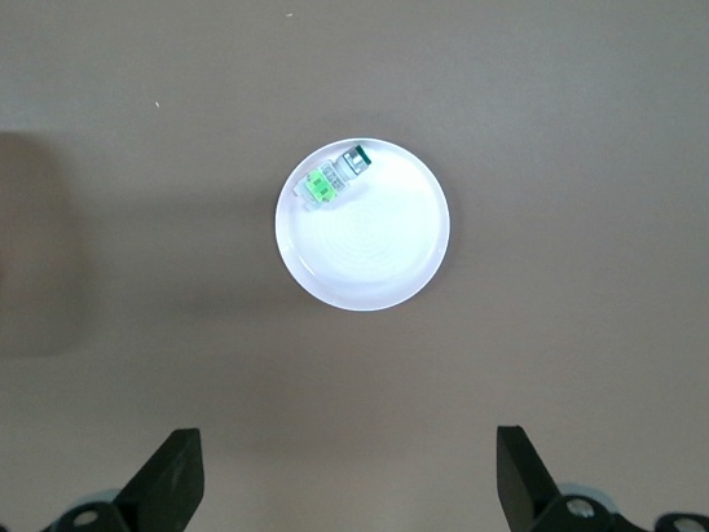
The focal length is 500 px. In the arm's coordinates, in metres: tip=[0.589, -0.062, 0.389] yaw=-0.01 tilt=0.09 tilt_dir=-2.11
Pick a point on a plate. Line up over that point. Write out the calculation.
Plate: pixel (366, 251)
Going straight down, the gripper lands at: (384, 242)
Gap right in the image ≈ -0.019 m
Gap up in the image ≈ -0.011 m
Image right, in the arm's axes = (cos(yaw), sin(yaw)) = (cos(-0.01), sin(-0.01)) = (1.000, -0.010)
Image up, in the arm's axes = (-sin(yaw), cos(yaw)) = (0.010, 1.000)
Move = gap right × image right + gap up × image up = -0.019 × (1.000, -0.010) + (-0.011) × (0.010, 1.000) = (-0.019, -0.011) m
Goal = tip + move = (0.589, -0.062) + (-0.019, -0.011) = (0.570, -0.073) m
Distance to move = √((-0.019)² + (-0.011)²) = 0.022 m
Lined up already (within 0.02 m)? 0.022 ≥ 0.02, so no
